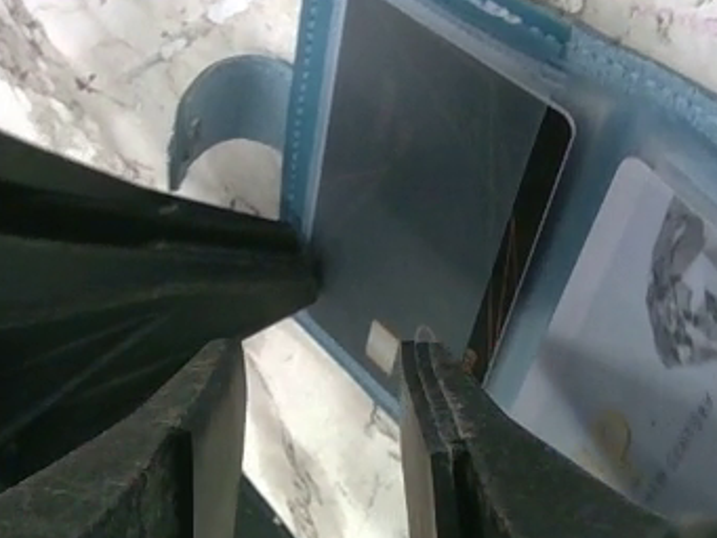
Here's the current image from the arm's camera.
From the lens, pixel <642, 343> is about 13.8 cm away.
From the lens, pixel <482, 459> is about 9.3 cm away.
From the lens, pixel <392, 17> is about 16.5 cm away.
From the lens, pixel <316, 482> is about 25.5 cm away.
From the lens, pixel <125, 398> is about 20.0 cm away.
From the lens, pixel <80, 240> is about 17.8 cm away.
